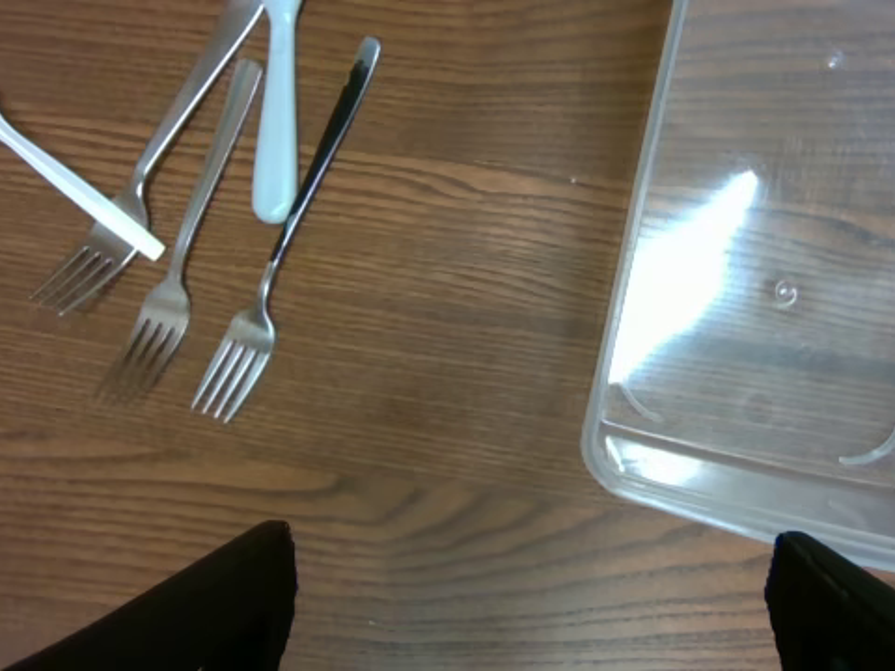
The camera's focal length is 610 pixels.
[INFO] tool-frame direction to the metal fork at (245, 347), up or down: Down.
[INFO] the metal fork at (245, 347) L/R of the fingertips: Left.
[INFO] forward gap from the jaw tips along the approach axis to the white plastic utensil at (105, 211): 22.4 centimetres.
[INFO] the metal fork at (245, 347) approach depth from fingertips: 19.6 centimetres.
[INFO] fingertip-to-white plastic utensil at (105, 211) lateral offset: 21.4 centimetres left.
